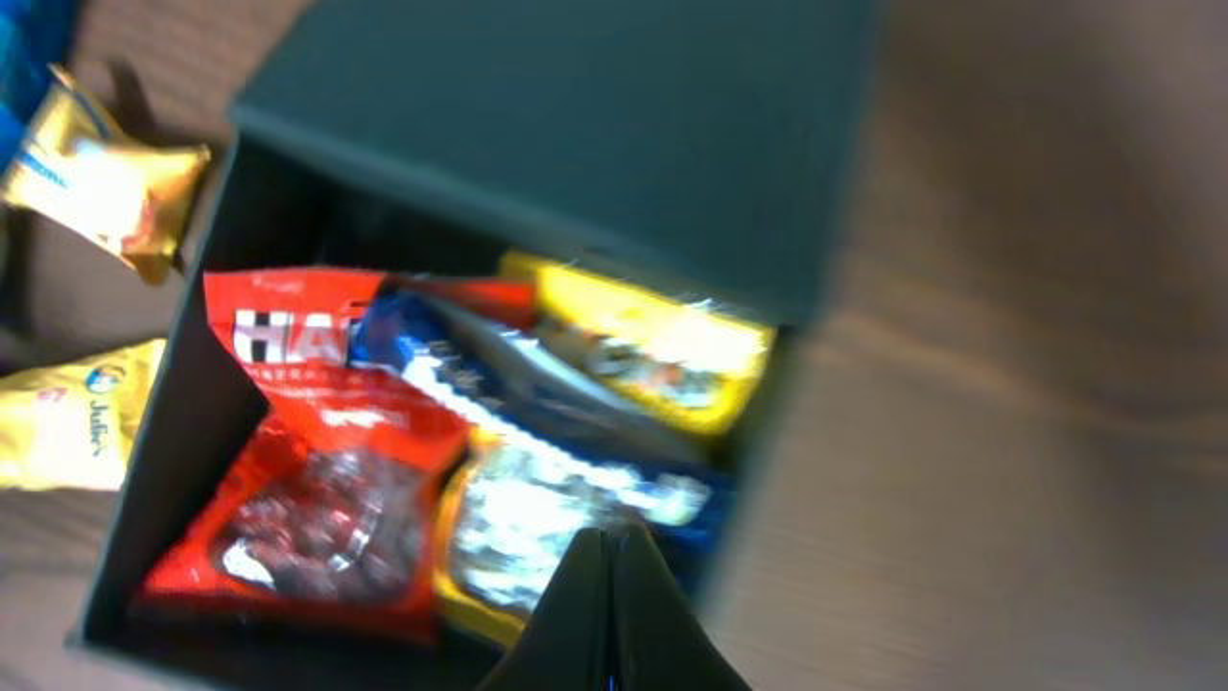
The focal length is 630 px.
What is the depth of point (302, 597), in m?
0.234
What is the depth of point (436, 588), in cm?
25.5
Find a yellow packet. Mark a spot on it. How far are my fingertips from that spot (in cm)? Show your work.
Where the fingertips would meet: pixel (607, 571), depth ≈ 9.5 cm
Yellow packet: pixel (70, 404), depth ≈ 25.2 cm
Ahead = object depth − fingertip depth = 25.2 − 9.5 = 15.7 cm
Right of the fingertips ≈ -22.0 cm
Down from the fingertips ≈ -1.0 cm
Straight-line distance = √(ahead² + right² + down²) = √(15.7² + (-22.0)² + (-1.0)²) = 27.0 cm
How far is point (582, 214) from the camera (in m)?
0.202
